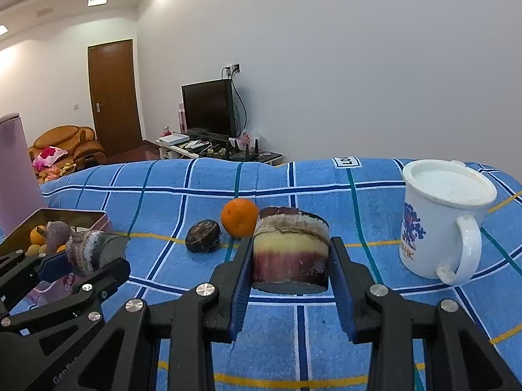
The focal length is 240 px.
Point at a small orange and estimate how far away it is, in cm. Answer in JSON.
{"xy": [239, 214], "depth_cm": 27.2}
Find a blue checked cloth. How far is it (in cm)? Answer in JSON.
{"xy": [291, 365], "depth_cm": 13.6}
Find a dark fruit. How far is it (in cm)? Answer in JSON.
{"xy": [204, 236], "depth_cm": 24.9}
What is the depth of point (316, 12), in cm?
111.6
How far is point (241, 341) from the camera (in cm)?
15.6
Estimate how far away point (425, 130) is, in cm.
98.2
